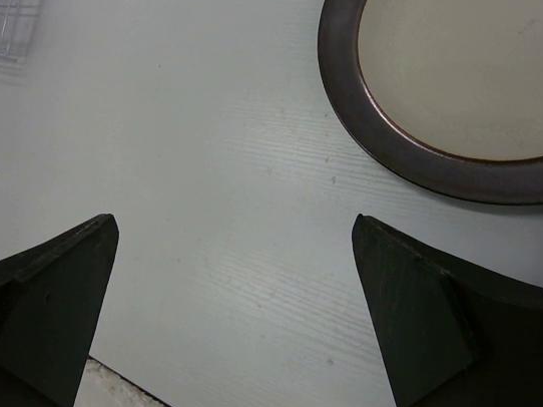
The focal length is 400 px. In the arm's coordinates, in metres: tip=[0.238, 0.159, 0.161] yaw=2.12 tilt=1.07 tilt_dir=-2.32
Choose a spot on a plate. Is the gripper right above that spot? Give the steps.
Plate: pixel (437, 37)
Spot straight below the gripper: (333, 223)
Offset right in the image: about 0.079 m
Offset up in the image: about 0.127 m
Image right, in the arm's axes = (cos(yaw), sin(yaw)) = (cos(2.12), sin(2.12)) = (-0.522, 0.853)
Image up, in the arm's axes = (-sin(yaw), cos(yaw)) = (-0.853, -0.522)
Move = offset right * image right + offset up * image up = 0.079 * (-0.522, 0.853) + 0.127 * (-0.853, -0.522) = (-0.150, 0.001) m
Goal = tip + move = (0.238, 0.159) + (-0.150, 0.001) = (0.088, 0.160) m
Length of the move = sqrt((-0.150)^2 + 0.001^2) = 0.150 m
Lined up (within 0.02 m)? 0.150 >= 0.02, so no
